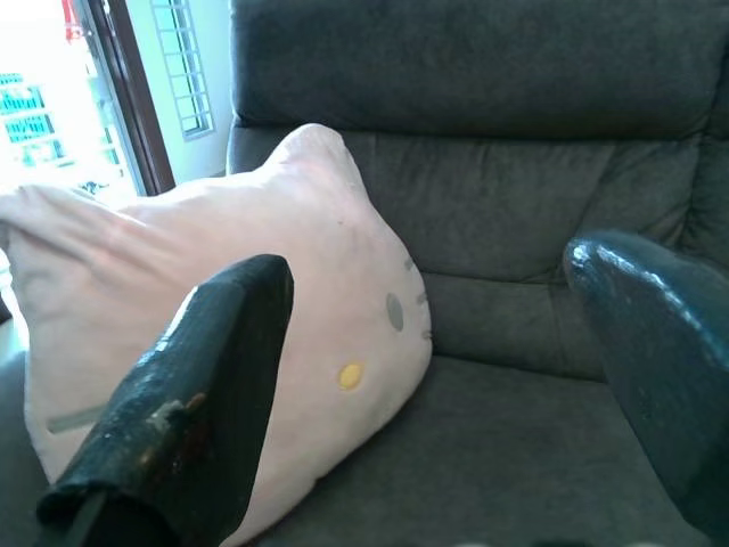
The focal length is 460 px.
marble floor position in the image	No marble floor in view
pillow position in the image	325,285
